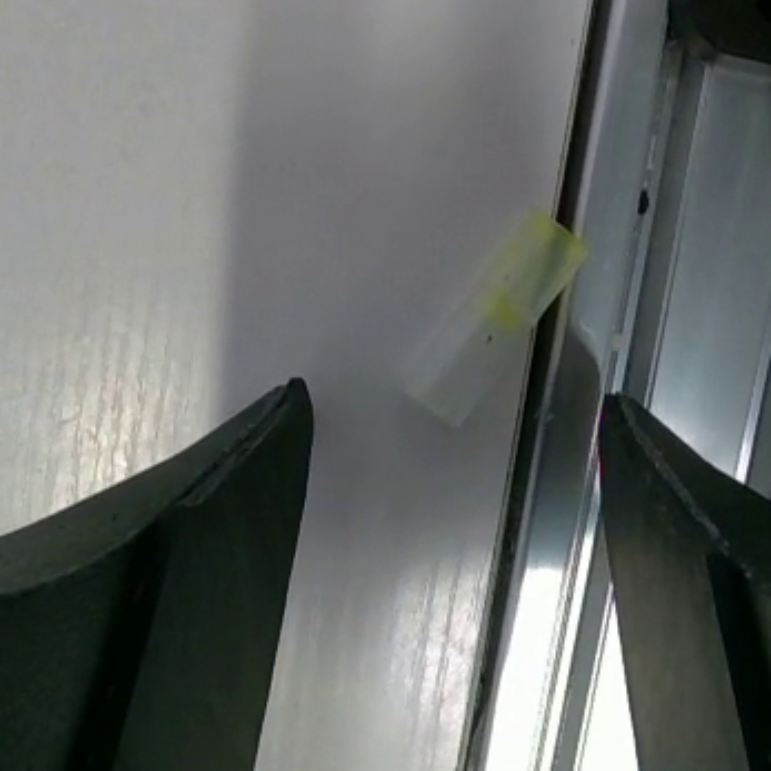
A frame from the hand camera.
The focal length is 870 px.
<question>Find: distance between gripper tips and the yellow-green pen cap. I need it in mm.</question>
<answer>18</answer>
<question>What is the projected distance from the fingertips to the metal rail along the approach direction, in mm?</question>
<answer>26</answer>
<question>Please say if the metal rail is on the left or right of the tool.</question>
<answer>right</answer>
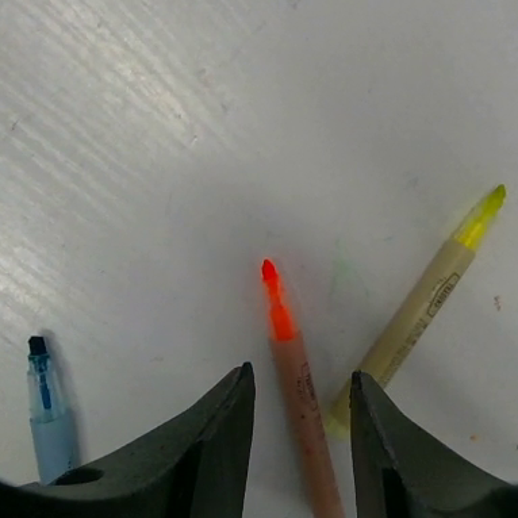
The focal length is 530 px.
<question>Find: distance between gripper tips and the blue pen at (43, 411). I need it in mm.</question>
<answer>82</answer>
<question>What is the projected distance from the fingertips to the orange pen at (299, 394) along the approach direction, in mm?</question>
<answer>16</answer>
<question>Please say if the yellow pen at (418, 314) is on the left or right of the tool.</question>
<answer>right</answer>
